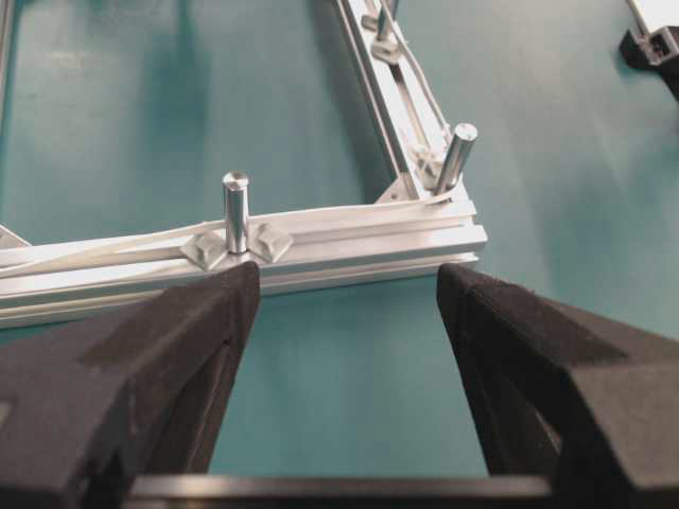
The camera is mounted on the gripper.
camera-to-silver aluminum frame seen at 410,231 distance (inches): 15.0
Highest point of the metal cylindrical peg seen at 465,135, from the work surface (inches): 3.2
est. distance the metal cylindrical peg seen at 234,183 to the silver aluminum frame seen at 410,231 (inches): 4.4
